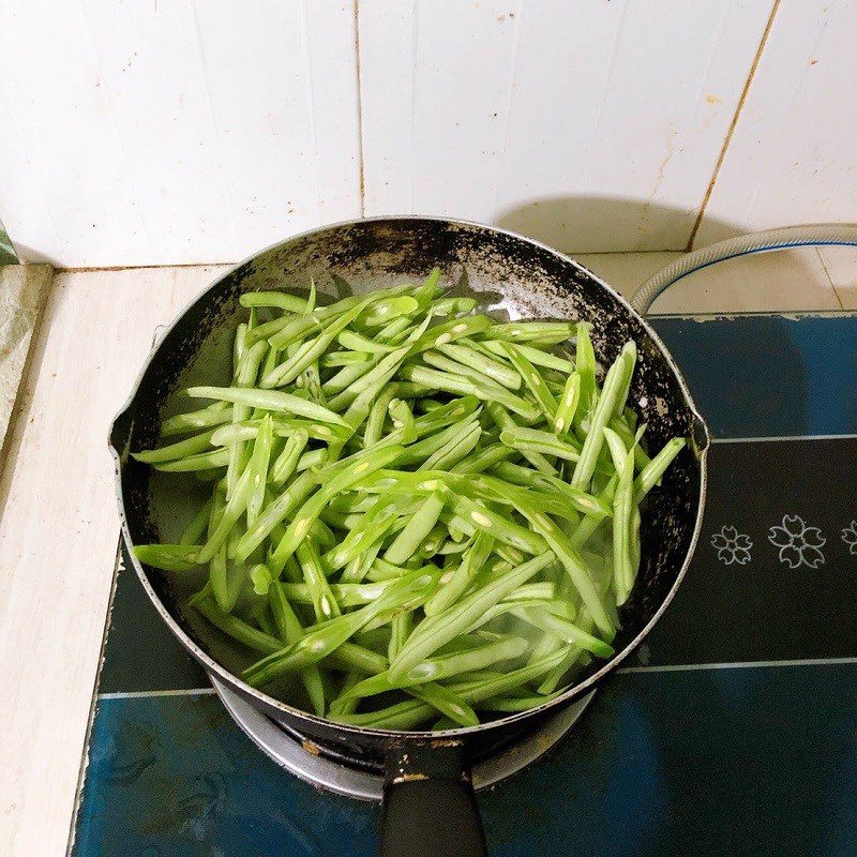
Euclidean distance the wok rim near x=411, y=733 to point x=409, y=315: 0.27 m.
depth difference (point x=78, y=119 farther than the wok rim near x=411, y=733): 0.26 m.
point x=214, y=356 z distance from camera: 0.70 m.
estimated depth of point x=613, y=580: 0.64 m.
